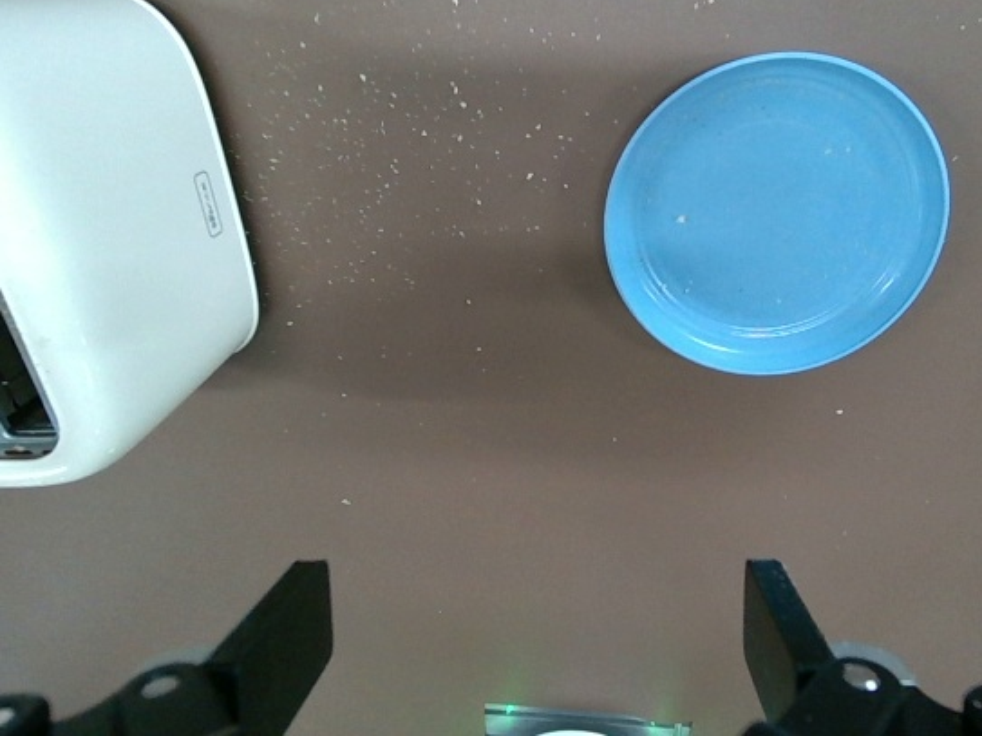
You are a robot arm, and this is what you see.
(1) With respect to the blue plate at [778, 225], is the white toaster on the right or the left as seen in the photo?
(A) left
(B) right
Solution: A
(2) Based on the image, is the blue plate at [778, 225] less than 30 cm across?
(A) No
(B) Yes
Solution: B
